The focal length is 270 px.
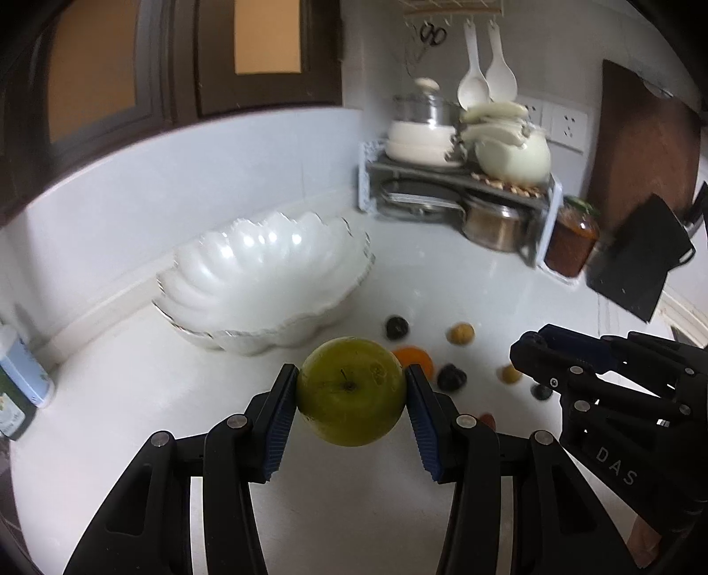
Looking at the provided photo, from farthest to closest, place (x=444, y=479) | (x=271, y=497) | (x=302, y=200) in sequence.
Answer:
(x=302, y=200), (x=271, y=497), (x=444, y=479)

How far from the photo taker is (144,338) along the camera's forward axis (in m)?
0.300

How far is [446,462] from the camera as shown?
6.2 cm

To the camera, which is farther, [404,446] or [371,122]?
[371,122]

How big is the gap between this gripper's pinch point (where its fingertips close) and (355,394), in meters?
0.035

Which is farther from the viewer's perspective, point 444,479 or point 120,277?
point 120,277

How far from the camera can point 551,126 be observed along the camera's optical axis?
367 mm

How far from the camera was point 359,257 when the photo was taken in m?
0.344

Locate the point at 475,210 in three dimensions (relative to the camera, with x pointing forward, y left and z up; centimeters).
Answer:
(45.2, -23.4, 16.9)

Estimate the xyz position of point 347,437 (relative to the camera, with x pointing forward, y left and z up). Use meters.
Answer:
(0.094, 0.001, -0.052)

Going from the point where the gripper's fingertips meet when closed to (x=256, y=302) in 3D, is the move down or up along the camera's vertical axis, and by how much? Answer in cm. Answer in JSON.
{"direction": "up", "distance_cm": 3.2}

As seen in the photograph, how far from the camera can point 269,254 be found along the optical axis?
424 millimetres

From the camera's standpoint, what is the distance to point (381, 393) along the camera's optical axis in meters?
0.097

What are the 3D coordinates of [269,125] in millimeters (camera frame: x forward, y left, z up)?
(395, 144, 311)

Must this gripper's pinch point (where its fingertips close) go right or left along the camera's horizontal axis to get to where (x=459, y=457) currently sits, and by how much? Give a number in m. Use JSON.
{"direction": "right", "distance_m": 0.031}

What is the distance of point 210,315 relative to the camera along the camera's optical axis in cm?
32.0

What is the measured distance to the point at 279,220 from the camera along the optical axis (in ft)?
1.409

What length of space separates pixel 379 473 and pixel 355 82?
716mm

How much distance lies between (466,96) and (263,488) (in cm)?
66.6

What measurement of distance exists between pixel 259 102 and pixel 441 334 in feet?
1.724

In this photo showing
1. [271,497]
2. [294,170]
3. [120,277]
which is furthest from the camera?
[294,170]

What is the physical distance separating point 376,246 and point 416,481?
0.386m

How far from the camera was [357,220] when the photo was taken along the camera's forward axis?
22.75 inches

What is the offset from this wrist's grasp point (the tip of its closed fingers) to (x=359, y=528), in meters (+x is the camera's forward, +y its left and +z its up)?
(0.018, -0.007, -0.134)

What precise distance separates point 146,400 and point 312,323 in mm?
214

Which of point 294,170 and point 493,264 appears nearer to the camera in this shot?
point 493,264

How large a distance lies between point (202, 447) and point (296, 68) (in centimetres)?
66.3
